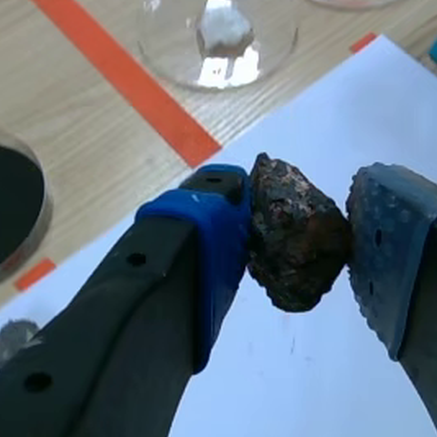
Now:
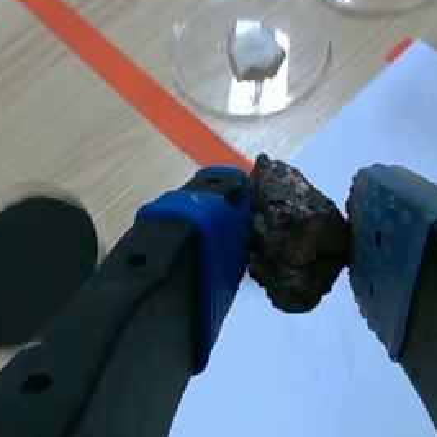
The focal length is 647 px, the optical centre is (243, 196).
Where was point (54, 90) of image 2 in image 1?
[18, 45]
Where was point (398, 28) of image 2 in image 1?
[364, 23]
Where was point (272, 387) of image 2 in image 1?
hidden
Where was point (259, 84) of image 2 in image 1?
[230, 62]
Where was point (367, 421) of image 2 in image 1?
[298, 388]
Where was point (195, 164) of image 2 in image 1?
[152, 129]
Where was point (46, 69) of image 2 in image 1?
[12, 25]
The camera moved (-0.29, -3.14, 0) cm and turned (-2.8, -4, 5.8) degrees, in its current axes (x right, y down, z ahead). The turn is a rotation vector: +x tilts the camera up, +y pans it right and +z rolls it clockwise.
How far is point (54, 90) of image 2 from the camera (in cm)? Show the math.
In image 1: (18, 45)
Lens distortion: small
Corrected for the turn = (18, 45) rotated by (2.8, 4, -5.8) degrees = (50, 36)
Disparity in y = 36 - 90 = -54 px
Pixels from centre = 36 - 196 = -160 px
Depth = (focal length * move down - pixels from centre * move ahead) / disparity = (647 * (-3.14) - (-160) * 0) / (-54) = (-2031.58 - 0) / (-54) = -2031.58 / (-54) = 37.6 cm
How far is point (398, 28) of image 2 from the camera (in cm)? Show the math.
In image 1: (364, 23)
Lens distortion: small
Corrected for the turn = (364, 23) rotated by (2.8, 4, -5.8) degrees = (393, -28)
Disparity in y = -28 - 28 = -56 px
Pixels from centre = -28 - 196 = -224 px
Depth = (focal length * move down - pixels from centre * move ahead) / disparity = (647 * (-3.14) - (-224) * 0) / (-56) = (-2031.58 - 0) / (-56) = -2031.58 / (-56) = 36.3 cm
